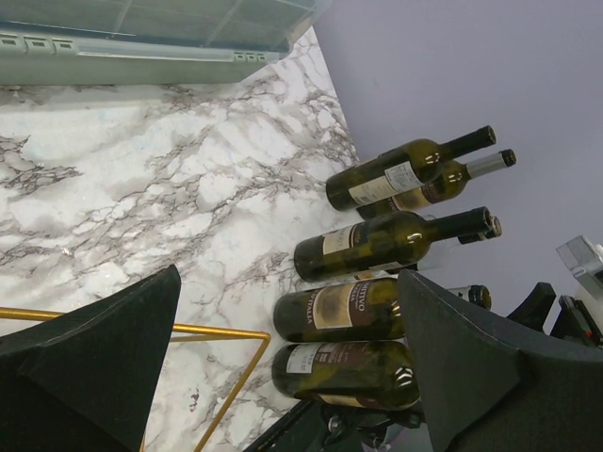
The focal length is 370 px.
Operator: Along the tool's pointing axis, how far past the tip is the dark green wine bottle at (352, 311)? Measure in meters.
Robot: 0.126 metres
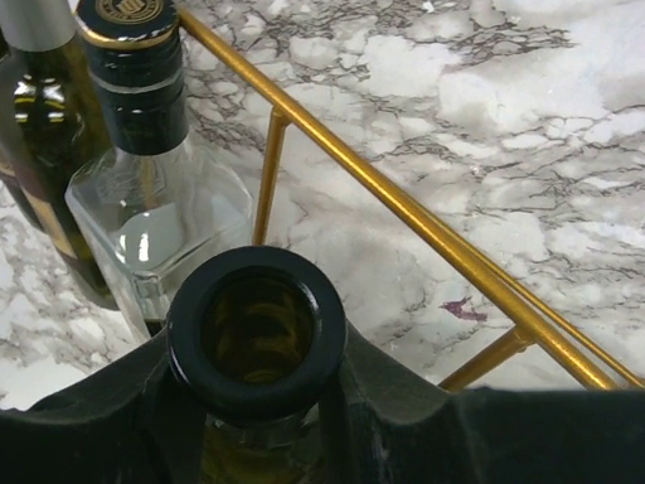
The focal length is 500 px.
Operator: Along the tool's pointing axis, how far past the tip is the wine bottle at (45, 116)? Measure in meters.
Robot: 0.110 metres
